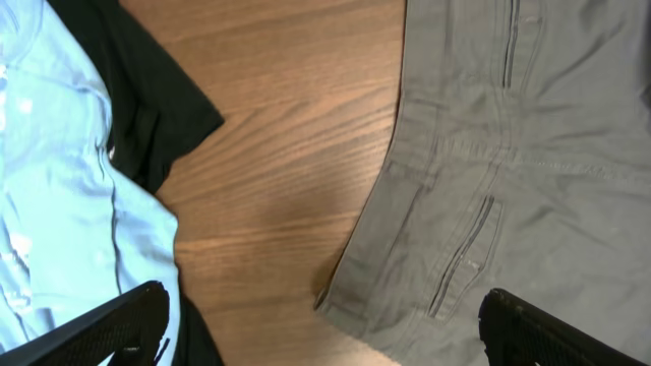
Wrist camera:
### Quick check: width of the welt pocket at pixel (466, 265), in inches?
1.3 inches

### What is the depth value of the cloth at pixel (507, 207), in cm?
32.2 centimetres

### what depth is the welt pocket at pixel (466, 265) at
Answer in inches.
12.7 inches

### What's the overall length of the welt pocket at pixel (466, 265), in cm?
13.0 centimetres

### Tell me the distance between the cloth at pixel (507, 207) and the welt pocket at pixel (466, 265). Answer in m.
0.069 metres

